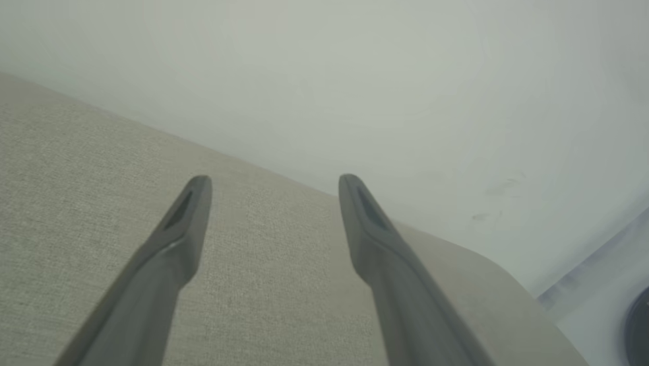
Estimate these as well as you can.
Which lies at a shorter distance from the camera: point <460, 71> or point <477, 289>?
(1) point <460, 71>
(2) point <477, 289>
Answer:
2
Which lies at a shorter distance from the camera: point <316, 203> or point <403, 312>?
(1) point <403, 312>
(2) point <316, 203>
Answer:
1
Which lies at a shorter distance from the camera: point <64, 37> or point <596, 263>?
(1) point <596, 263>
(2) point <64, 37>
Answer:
2
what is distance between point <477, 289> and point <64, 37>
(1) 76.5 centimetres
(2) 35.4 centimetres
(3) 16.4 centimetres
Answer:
1
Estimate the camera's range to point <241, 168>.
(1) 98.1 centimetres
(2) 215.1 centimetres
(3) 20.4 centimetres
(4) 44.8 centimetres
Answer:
4
